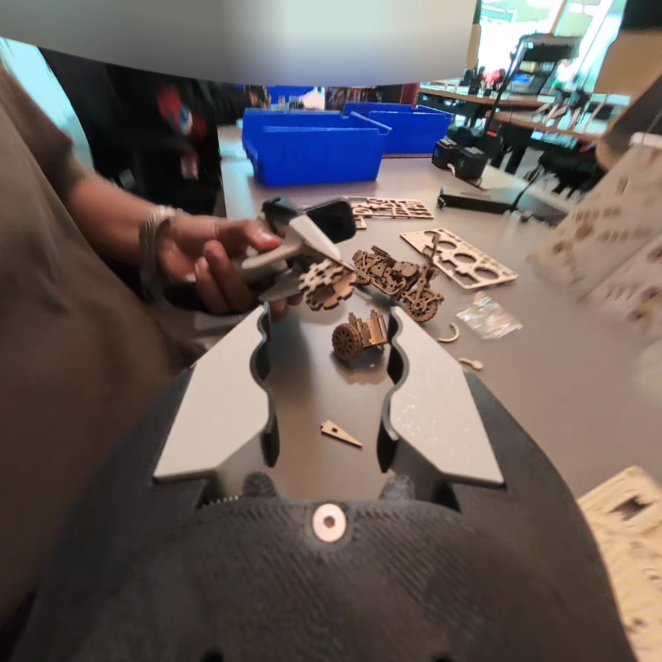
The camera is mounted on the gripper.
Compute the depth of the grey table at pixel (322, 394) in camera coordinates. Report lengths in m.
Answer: approximately 0.240 metres
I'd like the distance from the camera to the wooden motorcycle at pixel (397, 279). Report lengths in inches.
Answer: approximately 12.8 inches
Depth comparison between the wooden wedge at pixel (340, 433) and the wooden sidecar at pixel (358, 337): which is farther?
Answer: the wooden sidecar
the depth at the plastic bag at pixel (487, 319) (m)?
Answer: approximately 0.320 metres
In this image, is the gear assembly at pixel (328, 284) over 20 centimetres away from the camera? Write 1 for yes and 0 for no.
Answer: 0
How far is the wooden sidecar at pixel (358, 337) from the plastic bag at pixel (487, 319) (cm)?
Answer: approximately 17.2 centimetres
